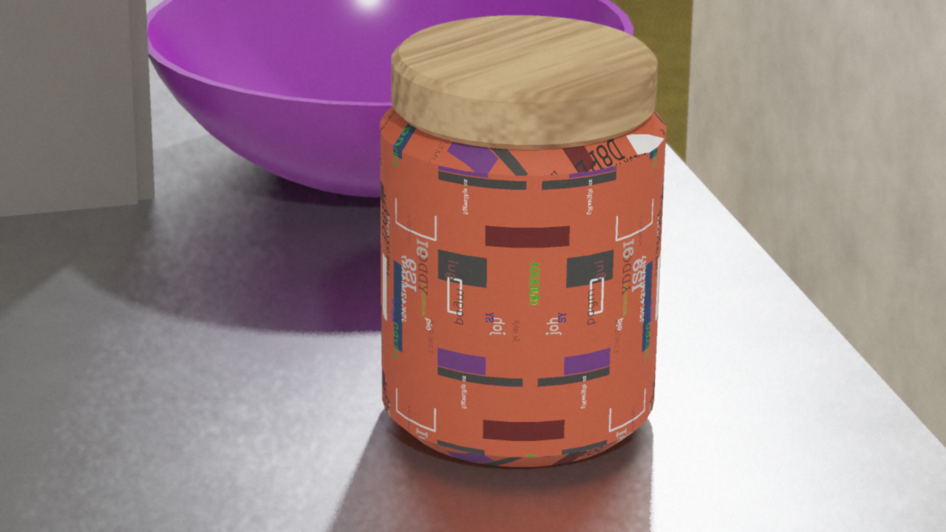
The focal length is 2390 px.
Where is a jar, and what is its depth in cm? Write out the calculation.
Pixel: (521, 238)
Edge pixels: (523, 15), (523, 466)
Size in the image = 466 - 15 = 451 px
Real size ≈ 12.0 cm
Depth = focal length * real size / size in the image = 2390 * 12.0 / 451 = 63.6 cm
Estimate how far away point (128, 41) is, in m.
0.774
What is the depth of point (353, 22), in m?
0.892
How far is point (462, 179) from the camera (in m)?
0.591
